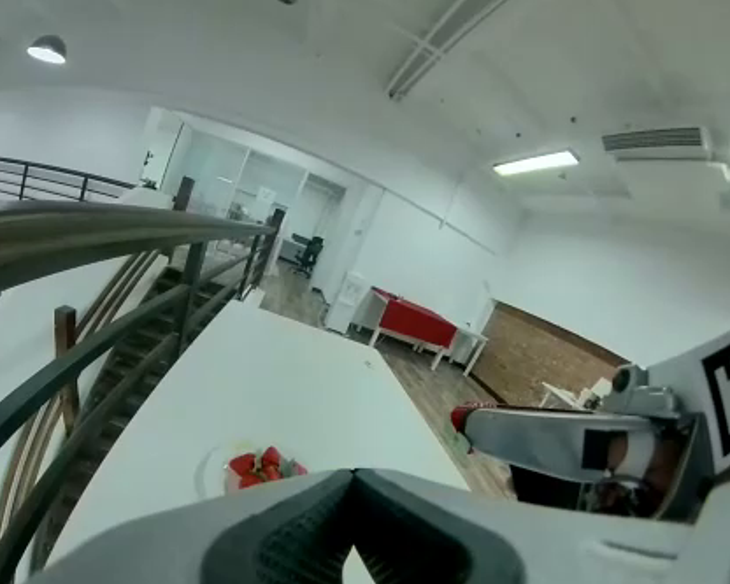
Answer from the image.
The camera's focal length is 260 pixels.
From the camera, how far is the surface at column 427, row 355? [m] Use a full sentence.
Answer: The camera sees the surface at column 427, row 355 at a depth of 4.56 m.
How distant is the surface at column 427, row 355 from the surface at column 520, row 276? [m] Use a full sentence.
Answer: The surface at column 520, row 276 and the surface at column 427, row 355 are 2.09 m apart.
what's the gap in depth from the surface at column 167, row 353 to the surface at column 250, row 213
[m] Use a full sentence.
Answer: The depth of the surface at column 250, row 213 exceeds that of the surface at column 167, row 353 by 4.47 m.
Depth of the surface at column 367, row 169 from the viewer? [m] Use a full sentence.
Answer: The surface at column 367, row 169 is at a depth of 3.68 m.
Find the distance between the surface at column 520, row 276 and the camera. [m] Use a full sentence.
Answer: Looking through the camera, the surface at column 520, row 276 is about 4.13 m away.
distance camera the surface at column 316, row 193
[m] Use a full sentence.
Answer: From where the picture was taken, the surface at column 316, row 193 is about 6.02 m away.
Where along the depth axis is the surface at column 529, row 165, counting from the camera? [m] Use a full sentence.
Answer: The camera depth at the surface at column 529, row 165 is 2.78 m.
